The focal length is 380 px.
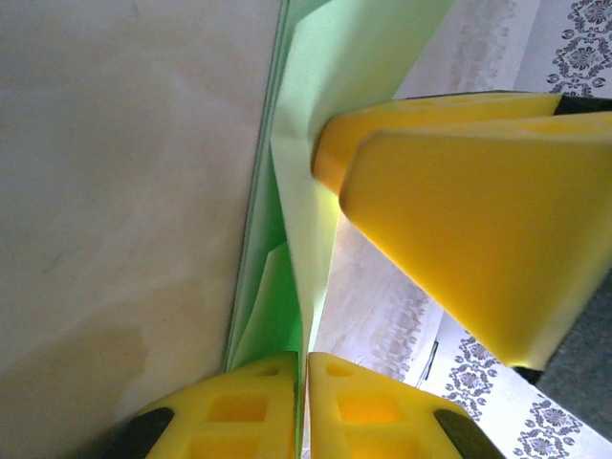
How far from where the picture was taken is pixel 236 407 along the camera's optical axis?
71mm

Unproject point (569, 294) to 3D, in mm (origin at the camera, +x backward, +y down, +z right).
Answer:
(-49, 8, 35)

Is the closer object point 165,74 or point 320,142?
point 165,74

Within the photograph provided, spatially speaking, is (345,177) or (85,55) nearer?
(85,55)

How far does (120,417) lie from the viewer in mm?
60

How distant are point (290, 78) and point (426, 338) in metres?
0.47

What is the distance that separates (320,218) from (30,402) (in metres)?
0.07

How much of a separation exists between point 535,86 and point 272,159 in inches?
24.40

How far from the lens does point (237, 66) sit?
60 millimetres

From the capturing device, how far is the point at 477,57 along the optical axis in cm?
22.9

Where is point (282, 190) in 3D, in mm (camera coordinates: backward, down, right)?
(-76, -8, -3)

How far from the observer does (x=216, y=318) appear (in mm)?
75

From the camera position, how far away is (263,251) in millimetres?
80

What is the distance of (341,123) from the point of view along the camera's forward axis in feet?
0.27

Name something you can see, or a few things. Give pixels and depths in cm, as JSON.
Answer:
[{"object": "paper", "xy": [320, 105], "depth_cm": 8.0}]

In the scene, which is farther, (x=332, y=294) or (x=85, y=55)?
(x=332, y=294)

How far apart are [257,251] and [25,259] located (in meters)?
0.04

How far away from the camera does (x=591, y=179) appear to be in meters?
0.04
